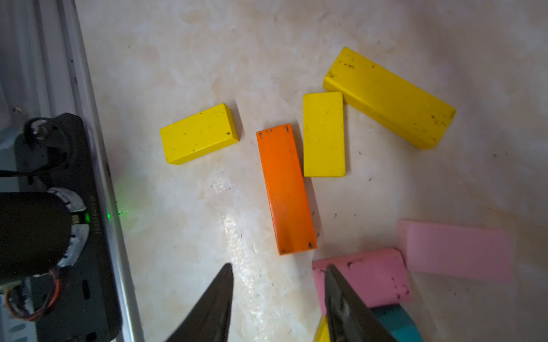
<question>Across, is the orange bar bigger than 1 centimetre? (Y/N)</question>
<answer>Y</answer>
